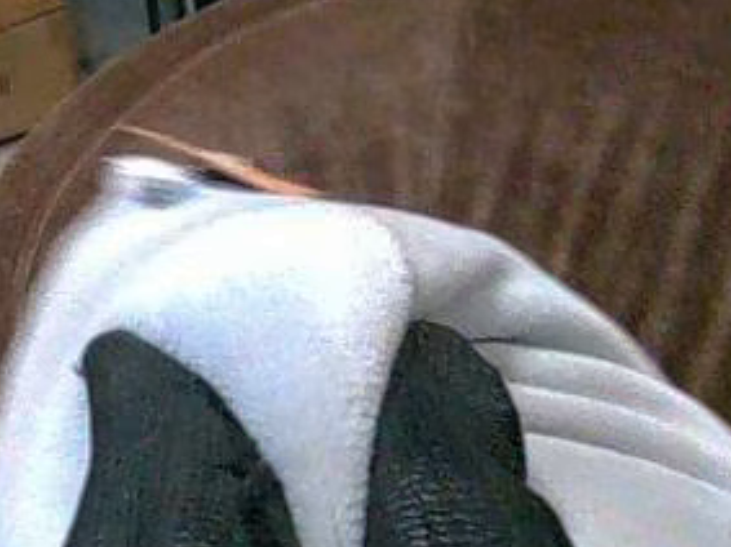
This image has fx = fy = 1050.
Seen from the camera, pixel x=659, y=96 lies at a depth of 0.612 m.
Pixel x=117, y=104 is at a depth of 0.666 m.
distance from pixel x=585, y=434 to pixel x=659, y=96 is roughly 0.524 m
The distance from the camera to pixel x=499, y=114 is 0.650 m.
The distance between the lens and pixel x=585, y=434 is 0.119 m.
Going straight from pixel x=37, y=153 to pixel x=696, y=230 covers 0.400 m.
Pixel x=696, y=230 appears at a camera distance of 0.598 m.
Measured from the camera, pixel x=275, y=65 is 0.670 m away.
